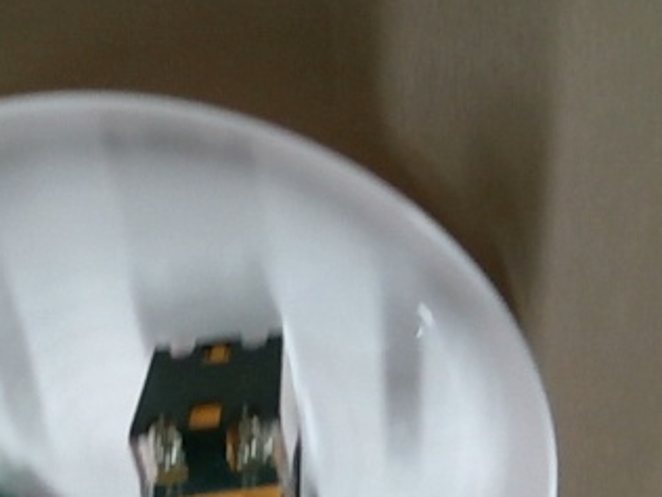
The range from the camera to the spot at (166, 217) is 6 inches.
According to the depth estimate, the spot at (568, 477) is 8 inches from the camera.
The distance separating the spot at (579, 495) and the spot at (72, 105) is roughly 6 inches.
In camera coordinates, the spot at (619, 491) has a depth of 8 inches.
